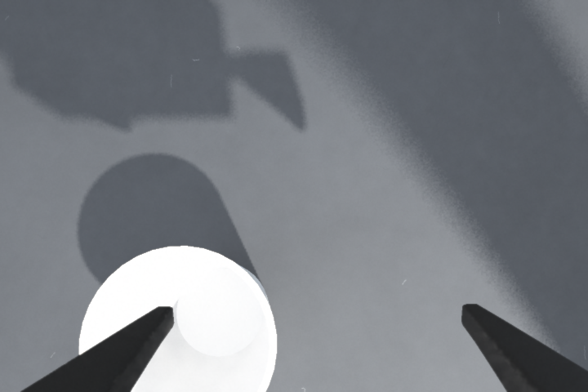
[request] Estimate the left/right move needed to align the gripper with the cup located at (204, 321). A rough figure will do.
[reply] 7 centimeters to the left
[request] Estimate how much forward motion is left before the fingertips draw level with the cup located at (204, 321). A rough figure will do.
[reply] About 11 centimeters
